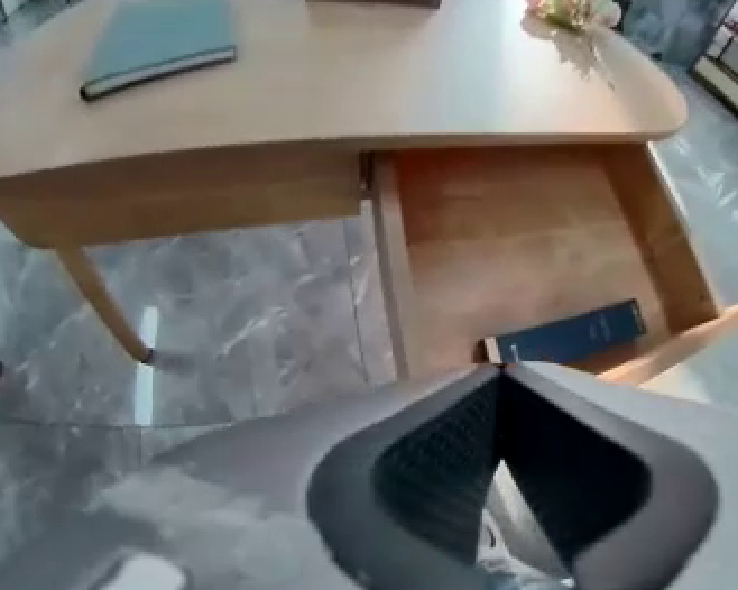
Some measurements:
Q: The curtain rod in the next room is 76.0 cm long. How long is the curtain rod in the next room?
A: The curtain rod in the next room is 76.0 cm long.
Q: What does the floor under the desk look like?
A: Grey, marble-like tiles
Q: What depth does the camera see the point at x=234, y=122 at?
A: 23 cm
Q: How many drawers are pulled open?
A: One
Q: camera to the open drawer located at x=517, y=250 distance pls
A: 32 cm
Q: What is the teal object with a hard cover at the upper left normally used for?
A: Reading or writing
Q: Need to know the nearer one: the book located at x=566, y=335 or the point at x=272, y=142.
A: The point at x=272, y=142
